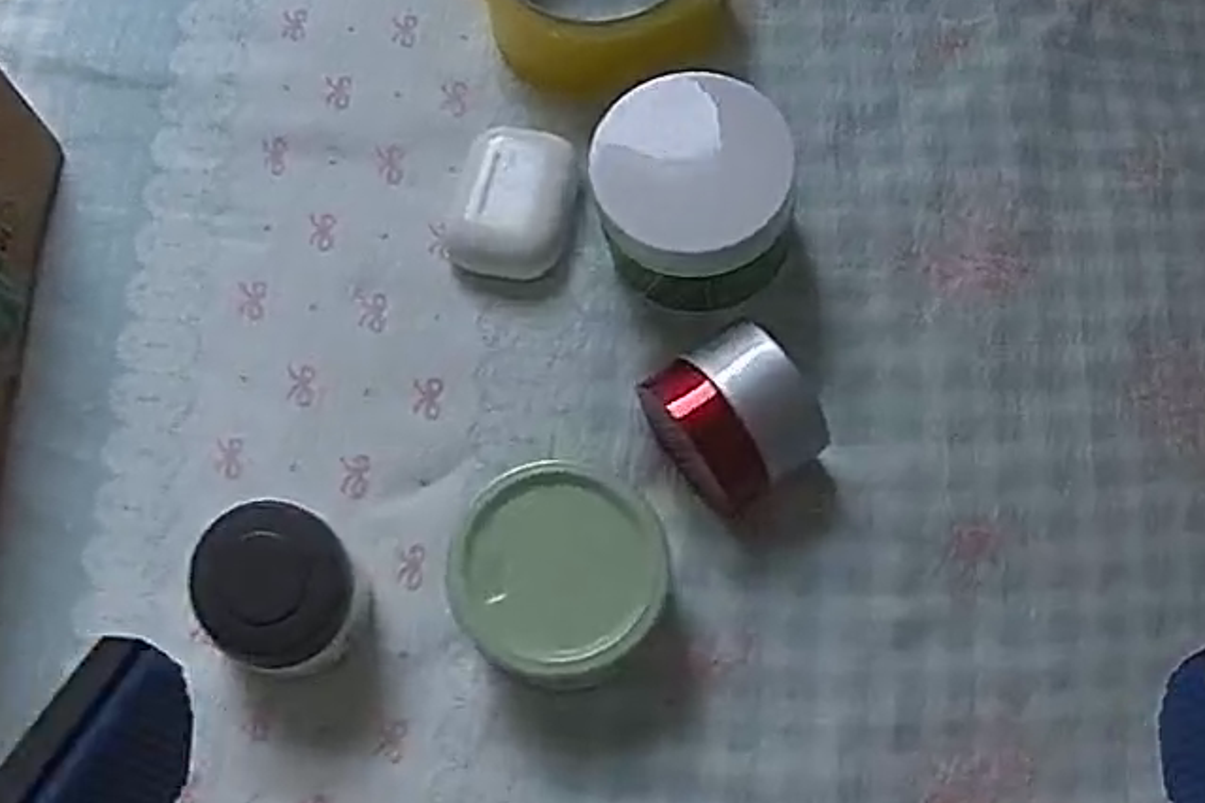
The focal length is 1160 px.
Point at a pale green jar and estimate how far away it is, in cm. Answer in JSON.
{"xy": [561, 575], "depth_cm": 34.8}
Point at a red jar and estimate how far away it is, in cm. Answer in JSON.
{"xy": [738, 419], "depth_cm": 35.7}
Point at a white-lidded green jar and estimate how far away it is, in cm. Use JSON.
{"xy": [693, 189], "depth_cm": 37.6}
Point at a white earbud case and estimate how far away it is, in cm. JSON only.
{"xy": [513, 200], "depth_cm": 41.4}
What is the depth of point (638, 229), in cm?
37.2
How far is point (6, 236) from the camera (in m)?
0.396
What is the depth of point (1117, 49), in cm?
45.4
